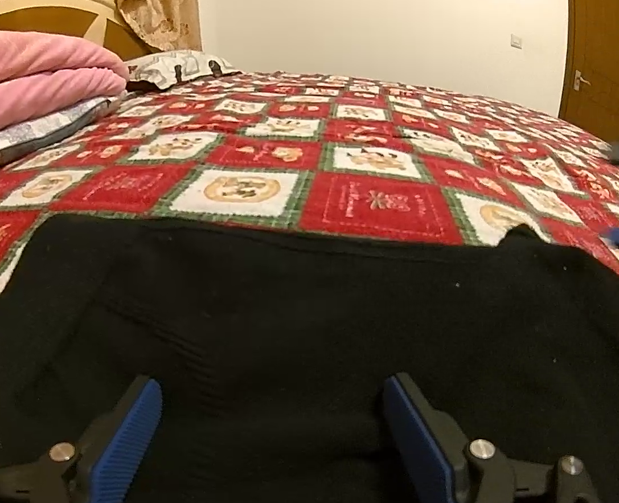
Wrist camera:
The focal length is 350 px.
the spot at pixel (x=228, y=344) camera depth (cm): 11.1
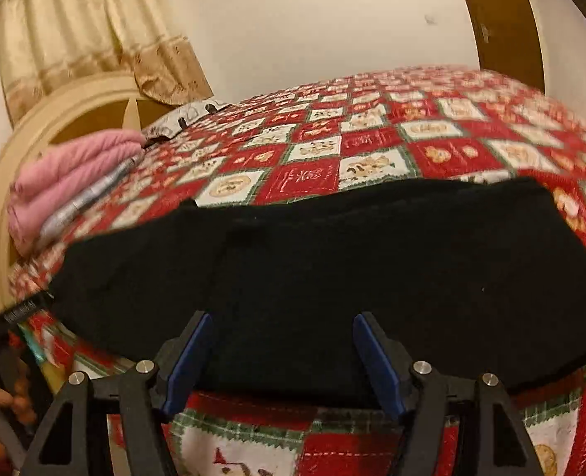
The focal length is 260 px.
the spot at pixel (x=283, y=258) camera depth (cm): 16.7
